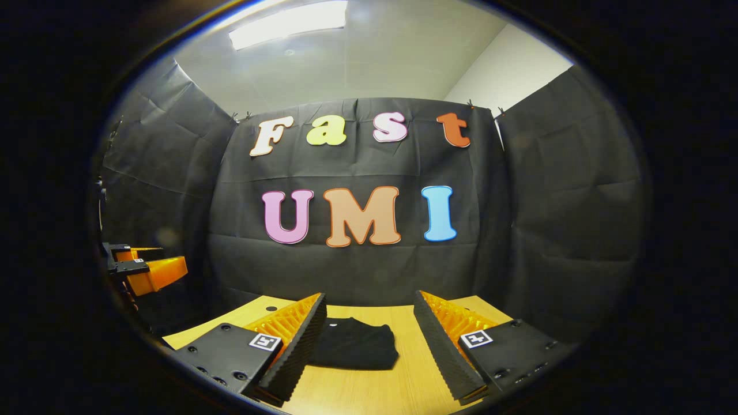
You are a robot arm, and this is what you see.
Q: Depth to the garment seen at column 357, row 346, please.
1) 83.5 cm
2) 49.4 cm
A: 2) 49.4 cm
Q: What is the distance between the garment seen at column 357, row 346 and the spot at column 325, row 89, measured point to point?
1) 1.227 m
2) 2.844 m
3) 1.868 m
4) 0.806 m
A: 2) 2.844 m
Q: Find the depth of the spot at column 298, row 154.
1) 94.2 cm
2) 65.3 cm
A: 1) 94.2 cm
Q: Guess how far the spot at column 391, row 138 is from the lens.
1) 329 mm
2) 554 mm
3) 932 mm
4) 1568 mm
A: 3) 932 mm
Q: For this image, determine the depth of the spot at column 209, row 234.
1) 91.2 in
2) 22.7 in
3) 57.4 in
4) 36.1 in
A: 4) 36.1 in
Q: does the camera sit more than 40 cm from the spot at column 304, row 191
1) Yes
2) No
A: 1) Yes
